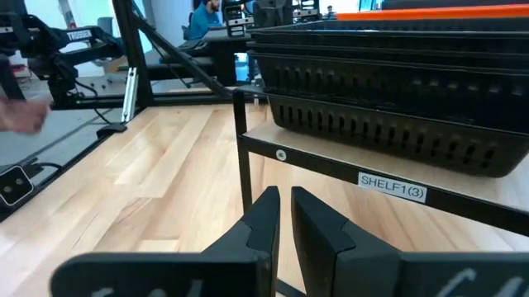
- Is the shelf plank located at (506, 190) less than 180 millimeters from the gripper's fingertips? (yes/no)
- Yes.
